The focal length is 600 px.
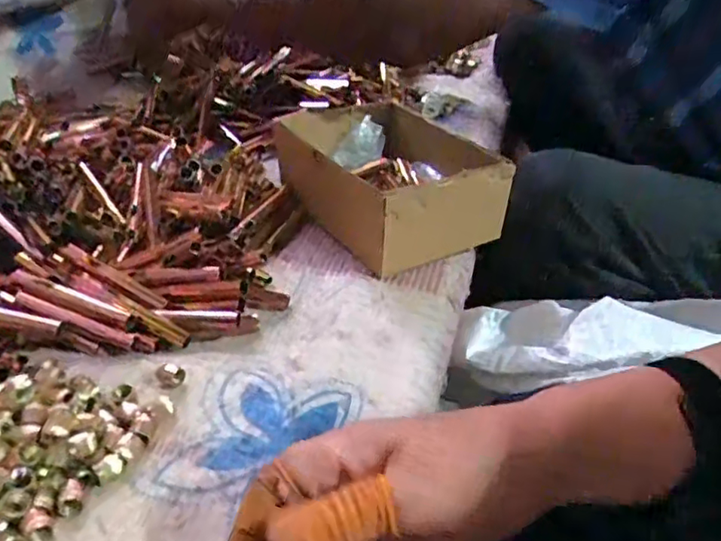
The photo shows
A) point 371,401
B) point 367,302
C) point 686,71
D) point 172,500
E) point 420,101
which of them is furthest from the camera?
point 420,101

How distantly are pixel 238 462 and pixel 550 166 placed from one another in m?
0.377

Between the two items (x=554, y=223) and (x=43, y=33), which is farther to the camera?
(x=43, y=33)

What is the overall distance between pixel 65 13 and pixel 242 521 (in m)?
0.790

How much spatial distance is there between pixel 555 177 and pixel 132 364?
38.5cm

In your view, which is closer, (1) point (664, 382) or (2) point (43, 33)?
(1) point (664, 382)

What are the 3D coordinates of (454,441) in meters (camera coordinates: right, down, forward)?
(0.037, 0.068, 0.235)

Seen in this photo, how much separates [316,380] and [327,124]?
28.3 cm

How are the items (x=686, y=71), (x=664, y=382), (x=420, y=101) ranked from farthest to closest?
1. (x=420, y=101)
2. (x=686, y=71)
3. (x=664, y=382)

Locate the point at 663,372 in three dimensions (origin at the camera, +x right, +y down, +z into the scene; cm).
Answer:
(13.8, 4.7, 26.6)

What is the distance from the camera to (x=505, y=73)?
792 millimetres

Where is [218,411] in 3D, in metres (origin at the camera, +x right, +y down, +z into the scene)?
(-0.079, 0.078, 0.336)

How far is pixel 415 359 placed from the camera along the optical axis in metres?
0.400

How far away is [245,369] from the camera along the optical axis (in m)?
0.367

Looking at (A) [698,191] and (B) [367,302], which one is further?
(A) [698,191]

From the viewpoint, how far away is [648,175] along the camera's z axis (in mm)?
545

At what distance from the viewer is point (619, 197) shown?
55.0 cm

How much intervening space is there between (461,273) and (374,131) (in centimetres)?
17.3

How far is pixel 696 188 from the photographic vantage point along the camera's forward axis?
0.549 m

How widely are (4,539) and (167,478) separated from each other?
7.0cm

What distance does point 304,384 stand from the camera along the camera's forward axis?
14.05 inches

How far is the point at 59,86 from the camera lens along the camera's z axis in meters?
0.795

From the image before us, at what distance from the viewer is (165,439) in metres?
0.323
